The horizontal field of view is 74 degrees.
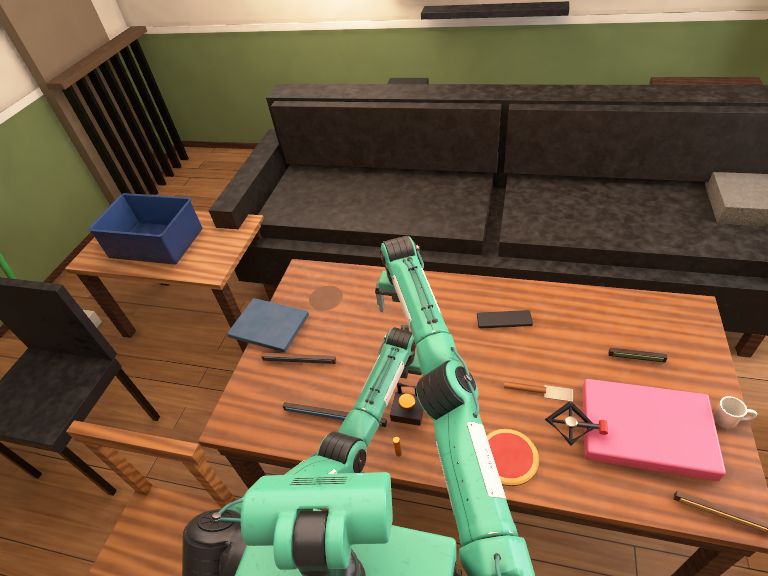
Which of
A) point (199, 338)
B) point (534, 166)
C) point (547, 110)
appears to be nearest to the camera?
point (547, 110)

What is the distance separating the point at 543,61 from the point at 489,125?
1.19 meters

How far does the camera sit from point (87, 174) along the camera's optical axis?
3767mm

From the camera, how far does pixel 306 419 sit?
170.9 cm

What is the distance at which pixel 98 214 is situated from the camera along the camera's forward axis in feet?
12.81

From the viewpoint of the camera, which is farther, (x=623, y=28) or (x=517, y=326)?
(x=623, y=28)

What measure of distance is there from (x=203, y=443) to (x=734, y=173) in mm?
2731

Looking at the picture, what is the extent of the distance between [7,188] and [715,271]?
13.167 ft

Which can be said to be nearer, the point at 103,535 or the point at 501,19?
the point at 103,535

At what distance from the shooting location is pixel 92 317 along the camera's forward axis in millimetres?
3169

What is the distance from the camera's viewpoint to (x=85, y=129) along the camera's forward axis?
3536mm

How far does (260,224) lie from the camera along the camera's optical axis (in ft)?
9.27

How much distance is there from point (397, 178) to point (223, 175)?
198.2 cm

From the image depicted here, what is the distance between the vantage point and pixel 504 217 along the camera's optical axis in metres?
2.65

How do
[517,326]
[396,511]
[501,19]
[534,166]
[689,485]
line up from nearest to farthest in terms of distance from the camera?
[689,485], [517,326], [396,511], [534,166], [501,19]

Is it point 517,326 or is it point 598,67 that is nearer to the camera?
point 517,326

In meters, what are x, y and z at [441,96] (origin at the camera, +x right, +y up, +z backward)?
(0.307, 1.022, -2.716)

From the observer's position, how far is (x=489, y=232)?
2.73m

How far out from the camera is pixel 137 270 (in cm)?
262.6

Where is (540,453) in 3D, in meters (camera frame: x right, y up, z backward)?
(0.475, -0.502, -1.545)

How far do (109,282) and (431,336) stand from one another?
315.2 centimetres

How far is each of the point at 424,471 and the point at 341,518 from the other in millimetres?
998

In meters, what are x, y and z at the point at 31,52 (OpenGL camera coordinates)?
(-2.190, 1.463, -3.163)
